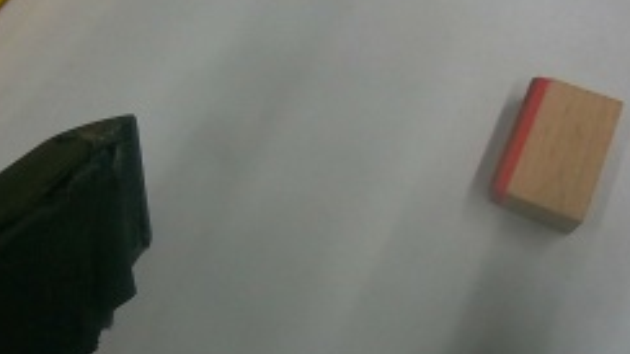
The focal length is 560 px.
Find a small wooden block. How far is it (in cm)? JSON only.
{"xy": [561, 138], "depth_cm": 14.7}
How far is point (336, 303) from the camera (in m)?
0.153
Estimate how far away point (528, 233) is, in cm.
15.4
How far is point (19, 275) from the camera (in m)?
0.061
